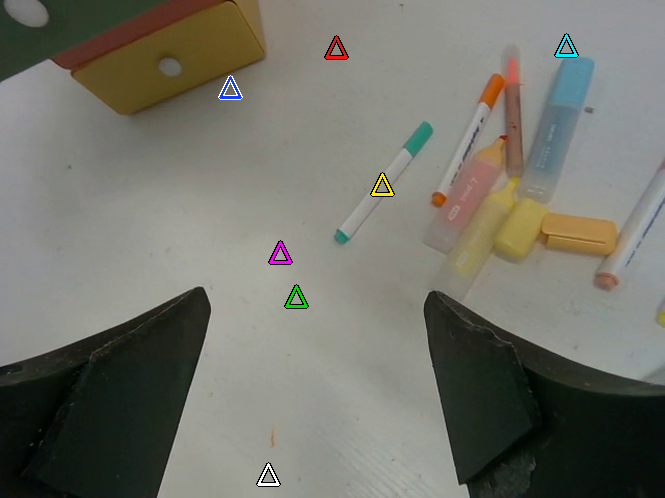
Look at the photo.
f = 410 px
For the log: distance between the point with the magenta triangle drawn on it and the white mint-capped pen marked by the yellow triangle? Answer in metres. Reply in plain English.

The Euclidean distance from the point with the magenta triangle drawn on it to the white mint-capped pen marked by the yellow triangle measures 0.103 meters.

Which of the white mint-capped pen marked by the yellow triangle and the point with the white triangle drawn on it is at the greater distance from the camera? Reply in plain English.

In terms of distance to the camera, between the white mint-capped pen marked by the yellow triangle and the point with the white triangle drawn on it the larger belongs to the white mint-capped pen marked by the yellow triangle.

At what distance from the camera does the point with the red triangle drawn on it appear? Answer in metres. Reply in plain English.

The camera is separated from the point with the red triangle drawn on it by 0.406 meters.

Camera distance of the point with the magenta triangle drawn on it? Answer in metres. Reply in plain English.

The z-distance from the camera to the point with the magenta triangle drawn on it is 0.348 meters.

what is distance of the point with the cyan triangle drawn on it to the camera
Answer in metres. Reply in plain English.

From the viewpoint of this photo, the point with the cyan triangle drawn on it is 0.329 meters away.

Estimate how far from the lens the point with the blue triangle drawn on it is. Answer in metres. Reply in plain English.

The scene depth at the point with the blue triangle drawn on it is 0.433 meters.

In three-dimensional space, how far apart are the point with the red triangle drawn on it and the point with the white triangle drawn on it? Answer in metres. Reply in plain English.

distance from the point with the red triangle drawn on it to the point with the white triangle drawn on it is roughly 0.388 meters

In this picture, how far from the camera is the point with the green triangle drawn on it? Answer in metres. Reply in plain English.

The distance between the camera and the point with the green triangle drawn on it comes out to 0.329 meters.

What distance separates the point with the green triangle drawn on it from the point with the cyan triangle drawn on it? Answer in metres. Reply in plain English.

Straight-line distance, the point with the green triangle drawn on it to the point with the cyan triangle drawn on it: 0.301 meters.

